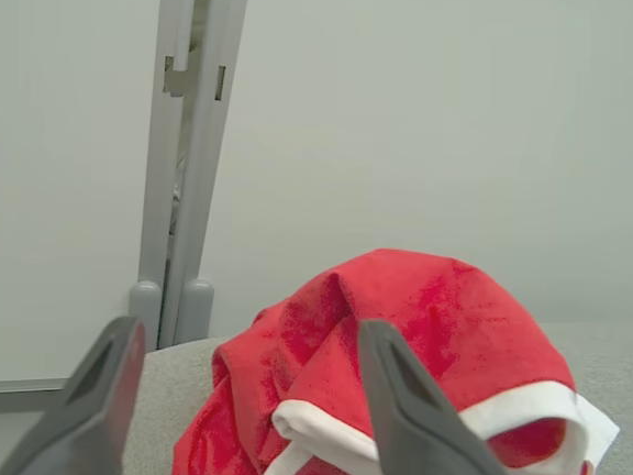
Operator: What's the depth to the clothing at (288, 356)? Measure in millimeters. No need to be exact.
Robot: 254 millimetres.
Operator: What's the depth to the surface at (31, 329)? Measure in millimeters. No need to be exact.
Robot: 626 millimetres.
Operator: What's the depth to the surface at (293, 169)? Measure in millimeters. No need to be exact.
Robot: 668 millimetres.
Operator: What's the depth to the surface at (6, 0)? Measure in millimeters. No need to be exact.
Robot: 470 millimetres.
Operator: What's the depth to the surface at (393, 461)? Measure in millimeters. No need to be exact.
Robot: 88 millimetres.
Operator: What's the depth to the surface at (356, 113)? Measure in millimeters. No need to be exact.
Robot: 664 millimetres.
Operator: how far the clothing at (288, 356) from the surface at (356, 113)
Measure in millimeters. No need to be exact.
Robot: 459 millimetres.
Operator: I want to know how far the surface at (408, 203) is from the camera. Measure in millimeters. No need to be exact.
Robot: 754 millimetres.
